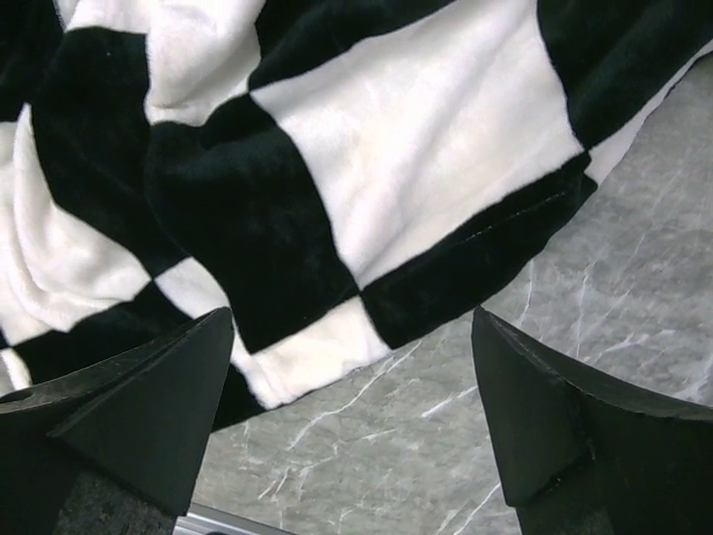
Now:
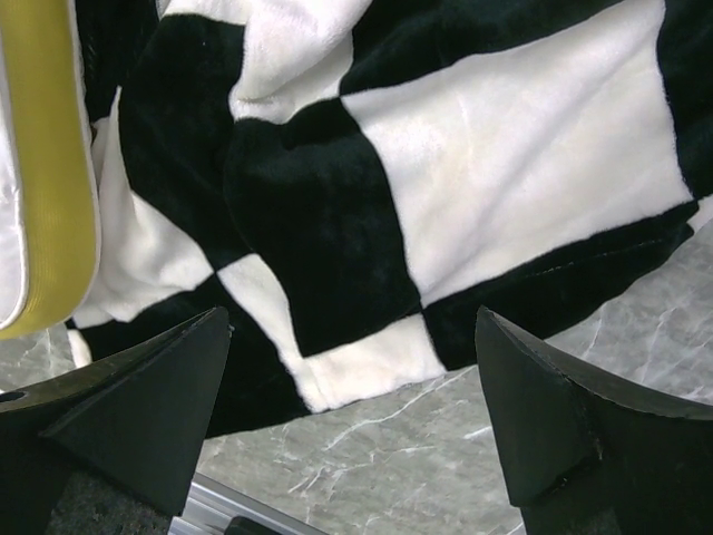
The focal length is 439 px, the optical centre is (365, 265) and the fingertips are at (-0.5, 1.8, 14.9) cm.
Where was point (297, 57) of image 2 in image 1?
[201, 58]
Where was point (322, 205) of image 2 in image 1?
[246, 199]
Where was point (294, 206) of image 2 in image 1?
[219, 203]
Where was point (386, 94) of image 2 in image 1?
[293, 85]
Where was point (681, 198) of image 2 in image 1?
[574, 151]
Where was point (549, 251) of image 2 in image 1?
[469, 219]
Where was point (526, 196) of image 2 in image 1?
[441, 170]
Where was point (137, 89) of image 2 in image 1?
[49, 105]
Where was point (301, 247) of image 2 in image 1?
[232, 244]
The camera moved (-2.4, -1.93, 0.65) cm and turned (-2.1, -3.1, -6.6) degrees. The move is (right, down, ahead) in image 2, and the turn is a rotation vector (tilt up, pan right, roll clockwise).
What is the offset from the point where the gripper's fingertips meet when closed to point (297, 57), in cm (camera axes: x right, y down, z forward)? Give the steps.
In image 1: (201, 58)
Lens distortion: small
With the camera's turn undone = (201, 58) rotated by (2.1, 3.1, 6.6) degrees = (250, 25)
Disparity in x = 250 - 297 = -47 px
Pixels from centre = 250 - 365 = -115 px
Depth = (focal length * move right - pixels from centre * move ahead) / disparity = (439 * (-2.4) - (-115) * 0.65) / (-47) = (-1053.6 - (-74.75)) / (-47) = -978.85 / (-47) = 20.8 cm
Right of the camera = (x - centre x) * depth / focal length = (297 - 365) * 20.8 / 439 = -3.2 cm
Down from the camera = (y - centre y) * depth / focal length = (57 - 265) * 20.8 / 439 = -9.9 cm
Offset = (right, down, depth) - fingertips = (-3.2, -9.9, 20.8) - (-0.5, 1.8, 14.9) = (-2.7, -11.7, 5.9) cm
Is that point where the fingertips would close? no
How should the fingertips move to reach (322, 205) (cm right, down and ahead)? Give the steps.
In image 1: (246, 199)
Lens distortion: small
With the camera's turn undone = (246, 199) rotated by (2.1, 3.1, 6.6) degrees = (280, 172)
Disparity in x = 280 - 322 = -42 px
Pixels from centre = 280 - 365 = -85 px
Depth = (focal length * move right - pixels from centre * move ahead) / disparity = (439 * (-2.4) - (-85) * 0.65) / (-42) = (-1053.6 - (-55.25)) / (-42) = -998.35 / (-42) = 23.8 cm
Right of the camera = (x - centre x) * depth / focal length = (322 - 365) * 23.8 / 439 = -2.3 cm
Down from the camera = (y - centre y) * depth / focal length = (205 - 265) * 23.8 / 439 = -3.3 cm
Offset = (right, down, depth) - fingertips = (-2.3, -3.3, 23.8) - (-0.5, 1.8, 14.9) = (-1.8, -5.1, 8.9) cm
Is that point where the fingertips would close? no
